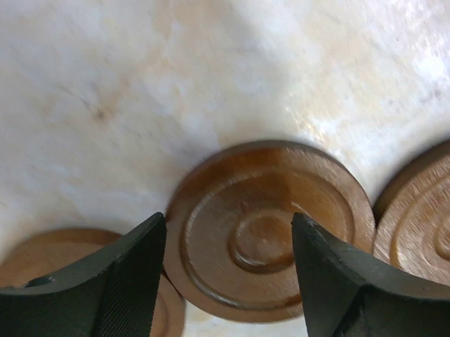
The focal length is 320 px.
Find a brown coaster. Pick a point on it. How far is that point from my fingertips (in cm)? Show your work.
Where the fingertips would meet: pixel (228, 221), depth ≈ 14.9 cm
Brown coaster: pixel (268, 179), depth ≈ 15.0 cm
Forward = object depth − fingertip depth = 15.0 − 14.9 = 0.1 cm
Right of the fingertips ≈ 1.8 cm
Down from the fingertips ≈ -1.9 cm
Distance = √(forward² + right² + down²) = √(0.1² + 1.8² + (-1.9)²) = 2.6 cm
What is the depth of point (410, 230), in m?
0.165
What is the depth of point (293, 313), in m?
0.187
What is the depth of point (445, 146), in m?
0.151
